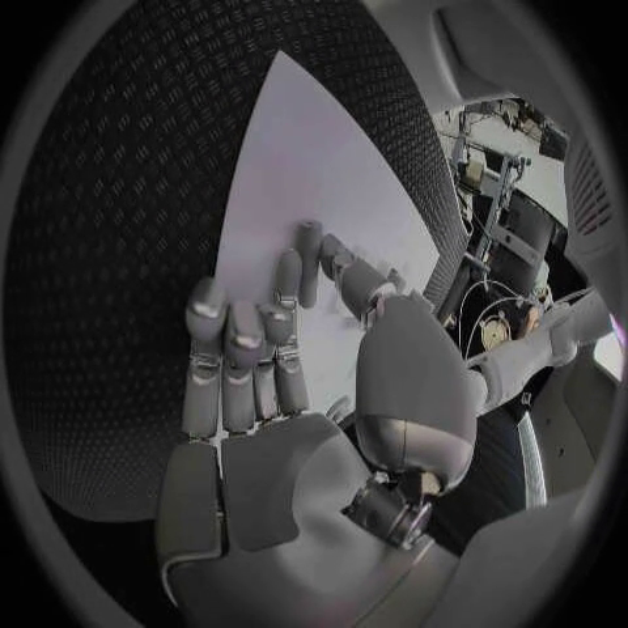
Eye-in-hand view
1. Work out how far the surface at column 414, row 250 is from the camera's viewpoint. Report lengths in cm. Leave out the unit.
21.7
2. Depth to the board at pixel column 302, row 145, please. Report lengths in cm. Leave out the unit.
8.6
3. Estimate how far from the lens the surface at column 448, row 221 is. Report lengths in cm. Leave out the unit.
27.2
